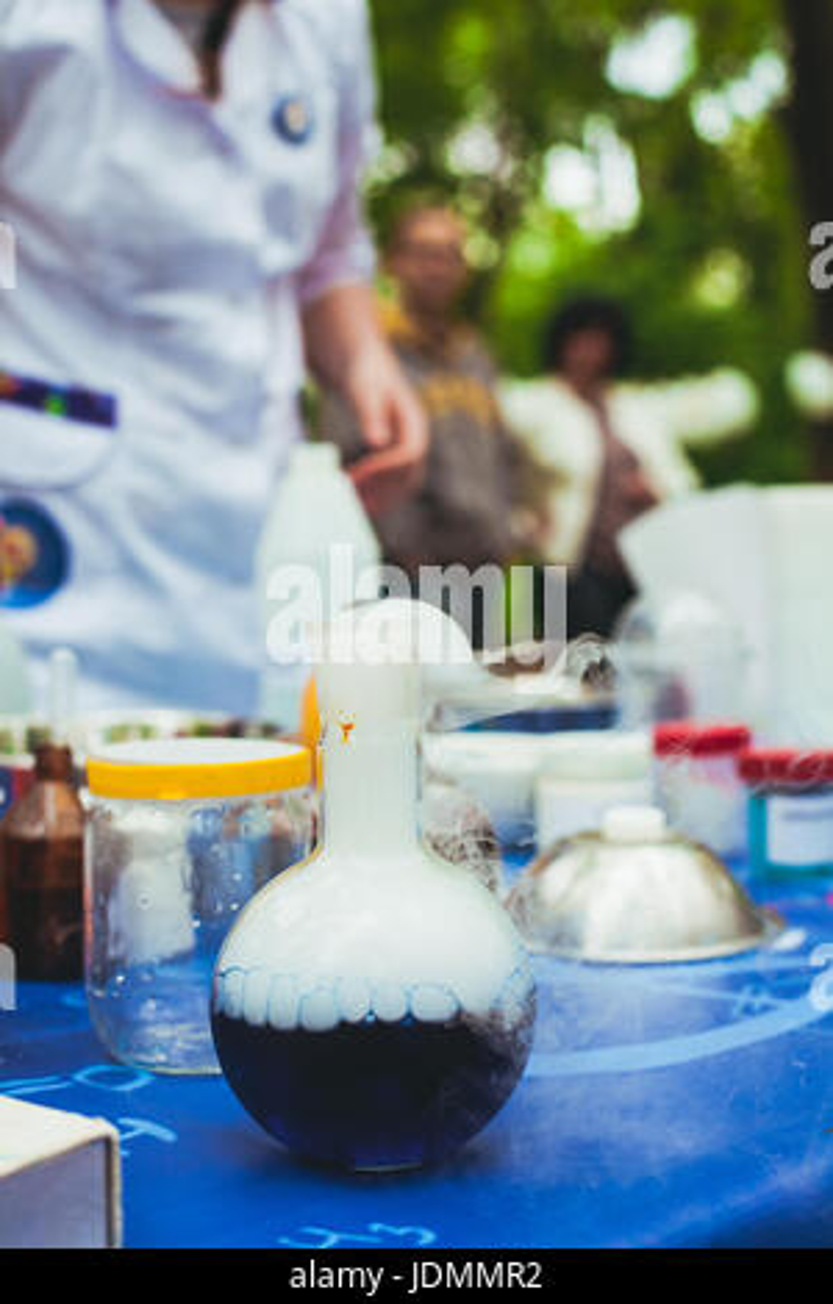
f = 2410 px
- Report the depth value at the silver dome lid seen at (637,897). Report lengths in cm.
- 102.5 centimeters.
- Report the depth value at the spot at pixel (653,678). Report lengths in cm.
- 156.9 centimeters.
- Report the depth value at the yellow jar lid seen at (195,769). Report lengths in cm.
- 87.1 centimeters.
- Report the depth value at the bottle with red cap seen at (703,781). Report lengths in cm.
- 127.7 centimeters.
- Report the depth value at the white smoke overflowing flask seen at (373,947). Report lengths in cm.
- 78.0 centimeters.
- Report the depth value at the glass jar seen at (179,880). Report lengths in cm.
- 91.8 centimeters.
